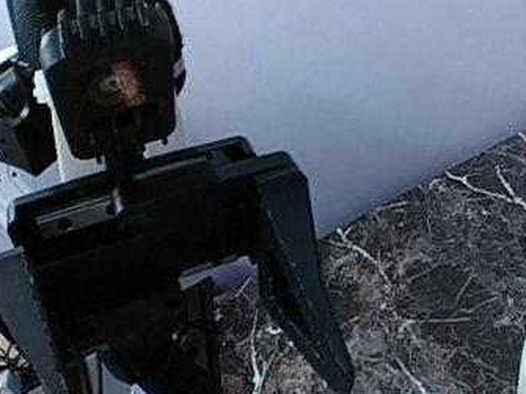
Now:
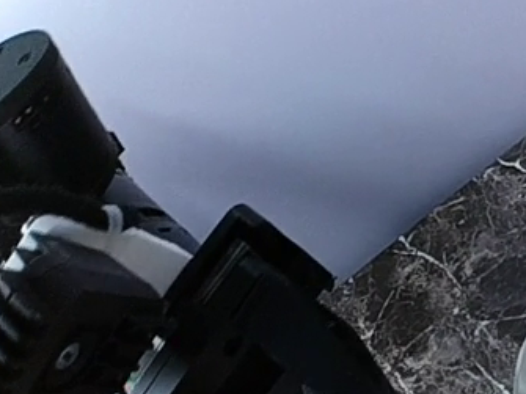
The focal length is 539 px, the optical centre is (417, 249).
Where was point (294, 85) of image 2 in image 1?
[266, 61]
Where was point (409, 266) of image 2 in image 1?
[342, 257]
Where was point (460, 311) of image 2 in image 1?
[387, 307]
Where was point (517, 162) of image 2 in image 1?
[464, 177]
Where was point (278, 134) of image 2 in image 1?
[241, 105]
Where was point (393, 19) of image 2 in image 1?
[374, 18]
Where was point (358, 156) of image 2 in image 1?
[313, 143]
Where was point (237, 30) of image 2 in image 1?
out of view
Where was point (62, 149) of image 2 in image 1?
moved
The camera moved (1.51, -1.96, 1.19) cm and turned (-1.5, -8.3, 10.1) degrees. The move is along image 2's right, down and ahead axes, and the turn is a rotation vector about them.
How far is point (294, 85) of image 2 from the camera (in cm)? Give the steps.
Same point in image 1: (266, 61)
Lens distortion: too large to triangulate
Depth by eye: about 60.5 cm
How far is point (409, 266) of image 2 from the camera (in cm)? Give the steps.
Same point in image 1: (342, 257)
Lens distortion: small
Without the rotation = (342, 257) rotated by (1.5, 8.3, -10.1) degrees = (421, 249)
Shift in y = 249 - 266 = -17 px
Pixels from centre = 249 - 249 = 0 px
Depth = (focal length * move down - pixels from centre * move ahead) / shift = (539 * (-1.96) - 0 * 1.19) / (-17) = (-1056.44 - 0) / (-17) = -1056.44 / (-17) = 62.1 cm
